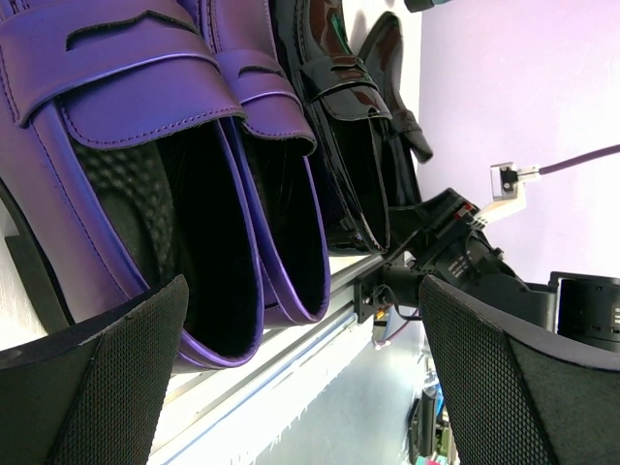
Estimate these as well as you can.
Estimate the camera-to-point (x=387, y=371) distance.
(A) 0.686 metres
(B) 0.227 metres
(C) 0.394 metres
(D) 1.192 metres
A
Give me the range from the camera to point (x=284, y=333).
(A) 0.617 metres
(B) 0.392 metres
B
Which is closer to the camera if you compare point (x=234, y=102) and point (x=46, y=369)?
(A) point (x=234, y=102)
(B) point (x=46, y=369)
B
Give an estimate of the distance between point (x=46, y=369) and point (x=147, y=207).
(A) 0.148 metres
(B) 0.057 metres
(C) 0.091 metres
A
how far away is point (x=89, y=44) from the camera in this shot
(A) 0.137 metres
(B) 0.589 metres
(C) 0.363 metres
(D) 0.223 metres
A
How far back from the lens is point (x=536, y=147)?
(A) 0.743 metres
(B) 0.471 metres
A
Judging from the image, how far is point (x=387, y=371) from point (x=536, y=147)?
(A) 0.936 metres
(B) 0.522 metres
B
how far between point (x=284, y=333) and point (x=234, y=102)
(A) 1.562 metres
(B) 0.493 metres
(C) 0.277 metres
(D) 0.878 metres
C
